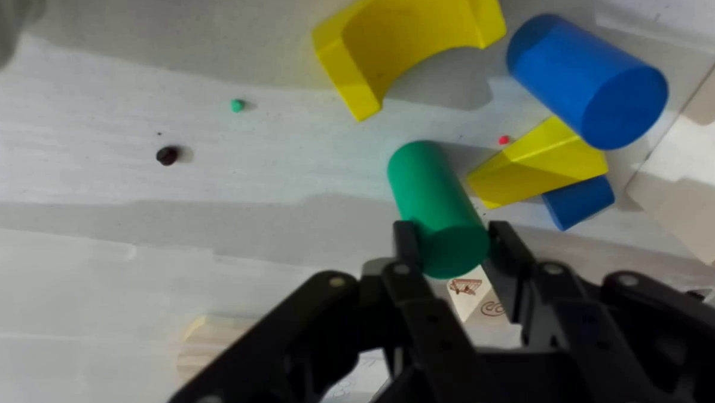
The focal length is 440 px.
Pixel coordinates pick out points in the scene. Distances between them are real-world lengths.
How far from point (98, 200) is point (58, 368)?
0.125 m

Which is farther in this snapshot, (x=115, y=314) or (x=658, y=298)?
(x=115, y=314)

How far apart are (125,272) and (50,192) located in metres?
0.052

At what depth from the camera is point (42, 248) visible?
0.203 metres

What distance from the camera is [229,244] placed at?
0.716 ft

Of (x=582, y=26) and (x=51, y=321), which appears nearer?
(x=582, y=26)

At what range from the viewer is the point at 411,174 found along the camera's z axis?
0.182m

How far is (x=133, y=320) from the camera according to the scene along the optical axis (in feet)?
0.782

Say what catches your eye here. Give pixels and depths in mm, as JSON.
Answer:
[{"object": "green block", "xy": [430, 187], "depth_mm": 171}]

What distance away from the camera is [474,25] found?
147 millimetres

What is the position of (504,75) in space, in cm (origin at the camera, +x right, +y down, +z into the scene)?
(6.4, -5.4, 18.8)

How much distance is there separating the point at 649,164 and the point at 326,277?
199 mm

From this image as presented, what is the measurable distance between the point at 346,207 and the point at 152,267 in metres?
0.100

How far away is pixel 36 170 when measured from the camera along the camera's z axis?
18.2 cm

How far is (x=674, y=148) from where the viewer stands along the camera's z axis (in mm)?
216

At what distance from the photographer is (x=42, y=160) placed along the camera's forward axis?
180mm

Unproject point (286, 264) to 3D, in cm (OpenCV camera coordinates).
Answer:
(-3.8, 3.3, 23.2)

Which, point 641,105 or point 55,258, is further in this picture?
point 55,258
